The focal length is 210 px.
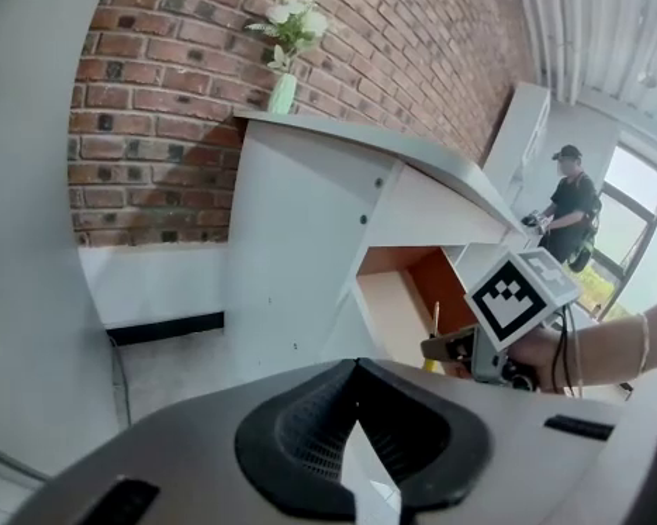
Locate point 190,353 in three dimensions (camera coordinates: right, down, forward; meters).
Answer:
(-0.497, 0.322, 0.670)

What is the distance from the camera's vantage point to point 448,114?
34.39 inches

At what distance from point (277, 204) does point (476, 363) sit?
1.020 feet

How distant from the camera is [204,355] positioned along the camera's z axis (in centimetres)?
69.0

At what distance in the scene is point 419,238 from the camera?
0.23m

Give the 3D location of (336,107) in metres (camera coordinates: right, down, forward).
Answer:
(0.016, -0.503, 0.601)

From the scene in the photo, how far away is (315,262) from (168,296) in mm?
639

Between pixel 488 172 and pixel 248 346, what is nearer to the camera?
pixel 248 346

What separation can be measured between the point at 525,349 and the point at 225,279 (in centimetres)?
74.2

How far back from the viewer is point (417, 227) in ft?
0.70

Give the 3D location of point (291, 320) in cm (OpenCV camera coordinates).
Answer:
(-5.2, 8.0, 29.1)

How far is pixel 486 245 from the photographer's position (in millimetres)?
710

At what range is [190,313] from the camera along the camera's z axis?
693 millimetres

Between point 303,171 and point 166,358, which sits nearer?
point 303,171

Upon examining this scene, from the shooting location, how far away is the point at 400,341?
34.0cm

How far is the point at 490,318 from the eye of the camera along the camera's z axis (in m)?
0.15

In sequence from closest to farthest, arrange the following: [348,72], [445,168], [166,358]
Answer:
[445,168], [348,72], [166,358]

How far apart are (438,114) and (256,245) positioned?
1.07m

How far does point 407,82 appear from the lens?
2.144 ft

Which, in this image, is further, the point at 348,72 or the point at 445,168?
the point at 348,72

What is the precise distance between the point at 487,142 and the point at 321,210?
1.85 meters

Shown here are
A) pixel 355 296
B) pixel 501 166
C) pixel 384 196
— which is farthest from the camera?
pixel 501 166

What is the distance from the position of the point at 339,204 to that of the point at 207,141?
0.50 m
